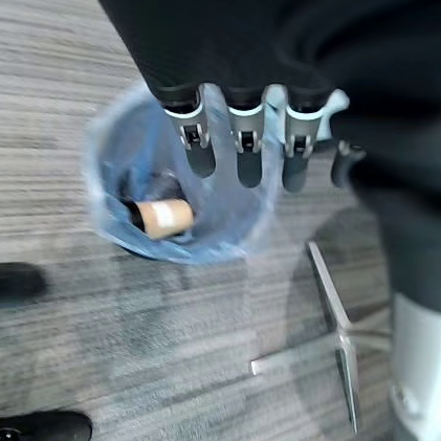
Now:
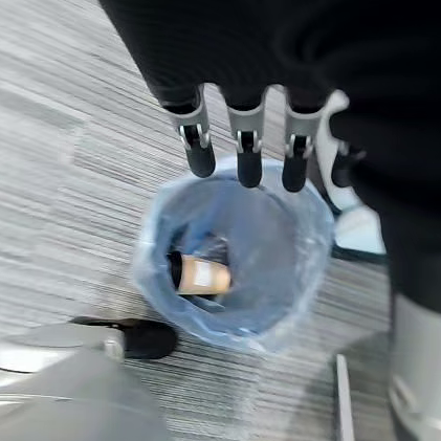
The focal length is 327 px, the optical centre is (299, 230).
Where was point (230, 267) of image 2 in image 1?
[188, 199]
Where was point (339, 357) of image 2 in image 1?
[311, 244]
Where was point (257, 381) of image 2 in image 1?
[248, 290]
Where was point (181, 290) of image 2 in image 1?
[149, 235]
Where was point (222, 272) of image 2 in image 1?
[182, 208]
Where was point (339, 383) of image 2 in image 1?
[318, 267]
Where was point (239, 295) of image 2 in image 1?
[207, 221]
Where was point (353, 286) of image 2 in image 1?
[305, 184]
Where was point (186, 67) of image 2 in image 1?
on the gripper
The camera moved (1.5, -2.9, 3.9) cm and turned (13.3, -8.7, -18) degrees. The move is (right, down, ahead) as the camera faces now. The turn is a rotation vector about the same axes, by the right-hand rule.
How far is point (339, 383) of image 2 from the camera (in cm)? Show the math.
Same point in image 1: (318, 267)
Lens distortion: small
Corrected for the turn = (318, 267) rotated by (-13.3, 8.7, 18) degrees = (345, 360)
Parallax in y = 360 - 383 = -23 px
Pixels from centre = 360 - 230 = 130 px
Depth = (focal length * move down - pixels from centre * move ahead) / parallax = (327 * (-2.9) - 130 * 3.9) / (-23) = (-948.3 - 507) / (-23) = -1455.3 / (-23) = 63.3 cm
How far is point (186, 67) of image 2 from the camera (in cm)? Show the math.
Same point in image 1: it moves with the camera, so can't triangulate
Estimated depth ≈ 7.6 cm
